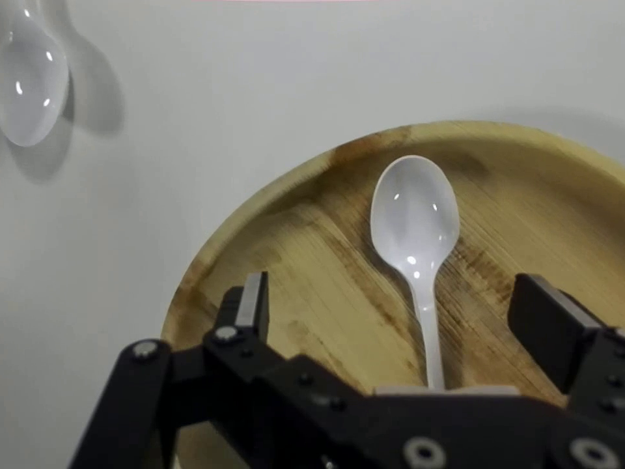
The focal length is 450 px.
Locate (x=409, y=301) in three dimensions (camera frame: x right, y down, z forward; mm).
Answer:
(45, 31, 210)

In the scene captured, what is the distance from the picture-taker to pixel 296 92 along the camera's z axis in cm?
20.2

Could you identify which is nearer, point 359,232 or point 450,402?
point 450,402

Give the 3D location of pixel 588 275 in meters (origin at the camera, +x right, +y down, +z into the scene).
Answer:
(0.124, 0.019, 0.204)

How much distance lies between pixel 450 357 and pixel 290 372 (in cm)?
14.5

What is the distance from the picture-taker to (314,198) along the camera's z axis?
0.644ft

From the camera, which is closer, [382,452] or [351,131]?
[382,452]

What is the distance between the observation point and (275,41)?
0.653ft

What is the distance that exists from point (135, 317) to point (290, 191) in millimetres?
110

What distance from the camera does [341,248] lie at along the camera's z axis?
207 millimetres

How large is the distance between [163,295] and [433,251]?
0.434ft

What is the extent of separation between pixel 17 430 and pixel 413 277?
228 millimetres

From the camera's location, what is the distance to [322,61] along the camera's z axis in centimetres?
19.9

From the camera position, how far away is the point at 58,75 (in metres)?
0.196

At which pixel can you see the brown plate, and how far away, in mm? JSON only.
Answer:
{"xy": [592, 222], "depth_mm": 196}

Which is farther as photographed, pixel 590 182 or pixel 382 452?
pixel 590 182

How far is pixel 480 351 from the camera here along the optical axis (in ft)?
0.700

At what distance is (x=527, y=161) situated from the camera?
0.606 feet
